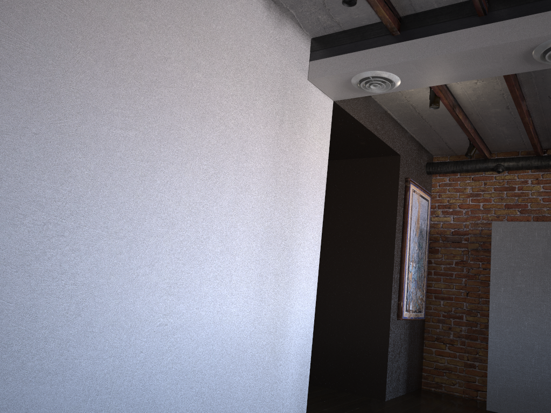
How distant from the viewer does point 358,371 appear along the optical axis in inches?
186

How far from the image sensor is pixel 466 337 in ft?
17.2

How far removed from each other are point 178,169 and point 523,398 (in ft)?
12.4

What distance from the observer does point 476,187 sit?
18.1 ft

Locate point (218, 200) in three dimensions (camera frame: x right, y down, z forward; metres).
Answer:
(-0.31, -0.05, 2.57)

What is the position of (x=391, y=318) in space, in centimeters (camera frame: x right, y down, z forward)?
(113, 106, 466)

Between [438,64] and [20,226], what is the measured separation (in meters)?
2.48

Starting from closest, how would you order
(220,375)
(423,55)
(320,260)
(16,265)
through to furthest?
(16,265), (220,375), (423,55), (320,260)

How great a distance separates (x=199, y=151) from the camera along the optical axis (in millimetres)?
2459

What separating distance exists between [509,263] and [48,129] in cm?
418

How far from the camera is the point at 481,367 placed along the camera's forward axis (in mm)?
5114

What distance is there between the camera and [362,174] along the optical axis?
5101 mm

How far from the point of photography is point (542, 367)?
13.8 ft

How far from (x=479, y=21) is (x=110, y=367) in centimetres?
266

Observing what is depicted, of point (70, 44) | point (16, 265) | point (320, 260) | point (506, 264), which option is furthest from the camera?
point (320, 260)

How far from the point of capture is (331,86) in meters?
3.43

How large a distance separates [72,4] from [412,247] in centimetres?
405

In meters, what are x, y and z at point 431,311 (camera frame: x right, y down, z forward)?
(1.80, 1.18, 5.52)

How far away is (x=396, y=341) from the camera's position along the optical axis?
15.6 ft

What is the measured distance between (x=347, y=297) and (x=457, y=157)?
7.28 feet

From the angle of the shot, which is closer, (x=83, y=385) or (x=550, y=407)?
(x=83, y=385)

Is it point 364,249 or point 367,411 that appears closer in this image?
point 367,411

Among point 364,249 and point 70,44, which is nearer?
point 70,44
